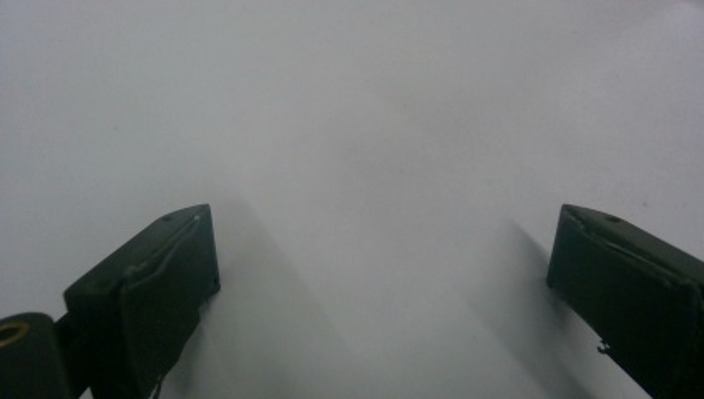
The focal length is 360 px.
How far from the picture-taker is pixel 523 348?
9.5 centimetres

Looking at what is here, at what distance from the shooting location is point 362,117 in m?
0.126

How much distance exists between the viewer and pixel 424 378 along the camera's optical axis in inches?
3.59

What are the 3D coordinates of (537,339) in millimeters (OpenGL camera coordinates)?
(50, -38, -96)

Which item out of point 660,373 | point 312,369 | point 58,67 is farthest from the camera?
point 58,67

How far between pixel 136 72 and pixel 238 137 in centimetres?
5.1

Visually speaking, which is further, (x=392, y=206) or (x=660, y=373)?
(x=392, y=206)

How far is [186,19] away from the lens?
0.147m

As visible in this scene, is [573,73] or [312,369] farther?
[573,73]

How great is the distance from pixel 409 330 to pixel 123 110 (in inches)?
4.72

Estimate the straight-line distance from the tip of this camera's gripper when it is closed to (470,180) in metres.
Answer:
0.032

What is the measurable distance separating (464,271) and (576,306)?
0.099 ft

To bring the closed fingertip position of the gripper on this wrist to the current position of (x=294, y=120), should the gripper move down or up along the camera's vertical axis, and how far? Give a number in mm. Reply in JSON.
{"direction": "up", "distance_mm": 34}

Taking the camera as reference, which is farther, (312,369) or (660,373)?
(312,369)

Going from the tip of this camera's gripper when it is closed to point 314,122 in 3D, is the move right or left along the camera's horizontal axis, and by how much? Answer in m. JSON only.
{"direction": "left", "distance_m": 0.022}

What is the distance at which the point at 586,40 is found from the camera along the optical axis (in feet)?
0.477

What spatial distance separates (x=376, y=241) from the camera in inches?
4.20

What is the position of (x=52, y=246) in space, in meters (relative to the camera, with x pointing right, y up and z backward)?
(-0.087, -0.014, -0.104)

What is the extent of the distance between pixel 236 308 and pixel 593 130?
0.131m

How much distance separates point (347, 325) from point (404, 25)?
119mm

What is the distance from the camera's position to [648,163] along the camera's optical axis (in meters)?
0.121

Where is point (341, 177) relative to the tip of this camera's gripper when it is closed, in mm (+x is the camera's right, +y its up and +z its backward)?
(-12, 14, -4)

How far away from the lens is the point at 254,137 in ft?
0.400

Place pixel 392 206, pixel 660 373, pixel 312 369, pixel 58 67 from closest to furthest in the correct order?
1. pixel 660 373
2. pixel 312 369
3. pixel 392 206
4. pixel 58 67

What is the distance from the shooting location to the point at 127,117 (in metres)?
0.125

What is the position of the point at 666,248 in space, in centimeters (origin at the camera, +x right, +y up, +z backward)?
(5.7, -0.9, -6.5)

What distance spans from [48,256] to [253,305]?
0.062 meters
